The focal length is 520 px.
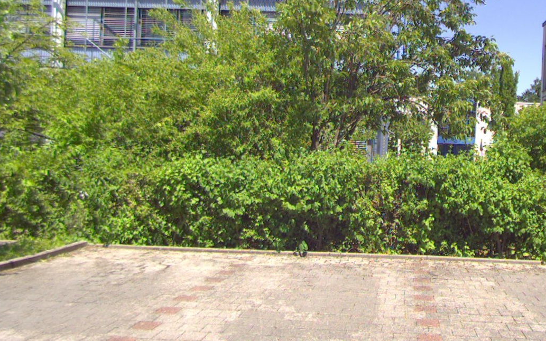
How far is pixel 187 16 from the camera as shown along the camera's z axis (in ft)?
29.3

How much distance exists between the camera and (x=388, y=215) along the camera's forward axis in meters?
7.97

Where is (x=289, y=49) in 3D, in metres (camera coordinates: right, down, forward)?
(0.31, -2.14, 9.56)

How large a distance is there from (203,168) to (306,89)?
3.06m

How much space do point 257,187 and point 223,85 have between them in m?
1.84

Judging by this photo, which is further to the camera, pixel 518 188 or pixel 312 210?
pixel 312 210

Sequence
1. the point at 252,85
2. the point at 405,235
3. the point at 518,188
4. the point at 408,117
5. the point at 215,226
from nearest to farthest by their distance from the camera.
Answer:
1. the point at 518,188
2. the point at 405,235
3. the point at 215,226
4. the point at 408,117
5. the point at 252,85

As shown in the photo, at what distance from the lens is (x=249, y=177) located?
789 cm

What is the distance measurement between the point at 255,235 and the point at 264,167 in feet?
3.30

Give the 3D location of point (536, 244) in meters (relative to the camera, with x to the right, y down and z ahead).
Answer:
(3.78, 1.04, 7.01)

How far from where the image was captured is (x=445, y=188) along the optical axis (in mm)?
7120

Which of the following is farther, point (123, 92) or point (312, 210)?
point (123, 92)

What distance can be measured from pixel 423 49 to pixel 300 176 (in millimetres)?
4250

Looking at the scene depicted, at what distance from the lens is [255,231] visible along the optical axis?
26.3 feet

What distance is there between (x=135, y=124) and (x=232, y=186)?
2.36 meters

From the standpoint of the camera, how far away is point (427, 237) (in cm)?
738

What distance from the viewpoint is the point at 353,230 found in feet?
25.3

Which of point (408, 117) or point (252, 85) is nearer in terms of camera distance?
point (408, 117)

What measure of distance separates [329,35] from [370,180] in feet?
7.64

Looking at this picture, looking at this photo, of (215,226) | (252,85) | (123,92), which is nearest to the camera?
(215,226)

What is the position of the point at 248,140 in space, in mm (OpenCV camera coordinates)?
(-371, -480, 8652)

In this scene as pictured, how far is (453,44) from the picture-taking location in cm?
1072

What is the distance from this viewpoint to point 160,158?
9.30 m
